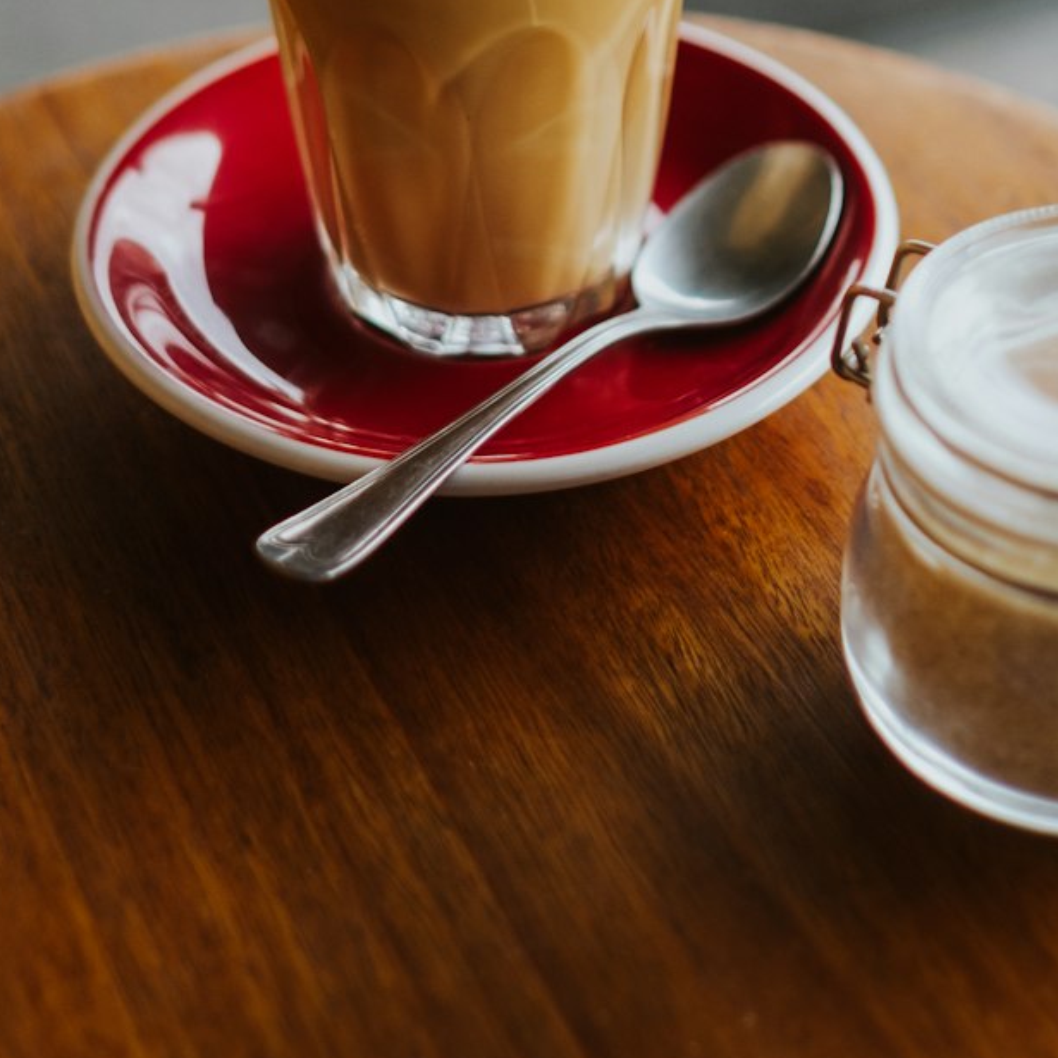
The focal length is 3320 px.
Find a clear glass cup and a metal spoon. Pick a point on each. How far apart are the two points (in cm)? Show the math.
Clear glass cup: pixel (475, 16), depth ≈ 57.3 cm
Metal spoon: pixel (670, 295), depth ≈ 61.5 cm
Offset across the image ≈ 5.9 cm
Depth offset = 61.5 − 57.3 = 4.2 cm
Distance = √(offset across the image² + depth offset²) = √(5.9² + 4.2²) = 7.2 cm
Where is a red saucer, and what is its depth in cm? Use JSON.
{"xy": [367, 398], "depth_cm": 60.1}
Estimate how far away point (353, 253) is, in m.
0.621
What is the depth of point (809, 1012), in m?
0.503
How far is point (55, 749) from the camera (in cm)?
54.2
